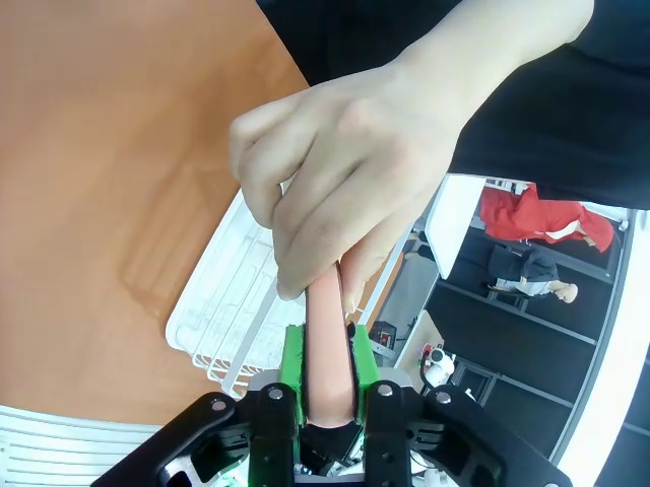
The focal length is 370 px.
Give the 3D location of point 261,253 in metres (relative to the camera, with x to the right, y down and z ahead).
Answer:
(-0.100, 0.006, 0.585)

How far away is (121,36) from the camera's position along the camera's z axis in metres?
0.293

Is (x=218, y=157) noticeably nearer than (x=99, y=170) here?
No

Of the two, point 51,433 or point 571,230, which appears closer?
point 51,433

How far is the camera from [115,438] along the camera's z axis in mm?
439

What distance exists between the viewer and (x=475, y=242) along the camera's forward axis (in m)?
3.791

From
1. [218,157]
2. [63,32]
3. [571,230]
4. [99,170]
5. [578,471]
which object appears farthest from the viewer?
[578,471]

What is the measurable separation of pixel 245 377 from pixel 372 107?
0.600 meters

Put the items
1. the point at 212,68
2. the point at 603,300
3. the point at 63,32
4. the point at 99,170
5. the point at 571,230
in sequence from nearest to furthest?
1. the point at 63,32
2. the point at 99,170
3. the point at 212,68
4. the point at 571,230
5. the point at 603,300

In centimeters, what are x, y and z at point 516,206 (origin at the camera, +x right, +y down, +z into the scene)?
(117.6, -26.2, 203.1)

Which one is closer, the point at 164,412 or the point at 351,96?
the point at 351,96

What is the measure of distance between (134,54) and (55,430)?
0.472m

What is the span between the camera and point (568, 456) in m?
3.146

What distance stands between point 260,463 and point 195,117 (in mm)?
420

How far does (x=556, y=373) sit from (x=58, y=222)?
5136 mm

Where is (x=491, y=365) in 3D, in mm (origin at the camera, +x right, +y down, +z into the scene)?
(2210, 1542, 4365)

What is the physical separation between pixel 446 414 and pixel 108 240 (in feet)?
1.294

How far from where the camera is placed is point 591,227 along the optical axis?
1.895m

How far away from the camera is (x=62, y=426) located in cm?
35.6

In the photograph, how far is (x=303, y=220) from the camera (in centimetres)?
19.0

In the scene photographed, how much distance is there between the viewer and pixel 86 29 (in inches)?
10.22

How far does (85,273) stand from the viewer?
35.2 centimetres

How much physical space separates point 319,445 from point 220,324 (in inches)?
68.08
